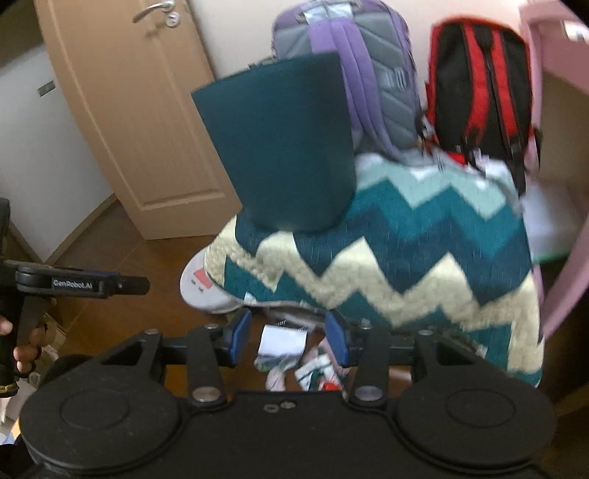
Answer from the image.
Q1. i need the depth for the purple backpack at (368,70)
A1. Around 45.7 centimetres.

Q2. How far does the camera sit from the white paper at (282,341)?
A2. Depth: 74.7 centimetres.

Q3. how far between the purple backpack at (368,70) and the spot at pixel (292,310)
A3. Somewhere around 61.7 centimetres.

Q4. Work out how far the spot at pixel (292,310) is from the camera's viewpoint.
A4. The camera is 73.5 centimetres from the spot at pixel (292,310).

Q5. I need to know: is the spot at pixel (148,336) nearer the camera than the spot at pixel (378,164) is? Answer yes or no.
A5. yes

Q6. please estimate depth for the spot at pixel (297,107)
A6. Around 32.7 centimetres.

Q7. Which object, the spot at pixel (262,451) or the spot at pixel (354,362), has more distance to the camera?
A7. The spot at pixel (354,362) is the farther one.

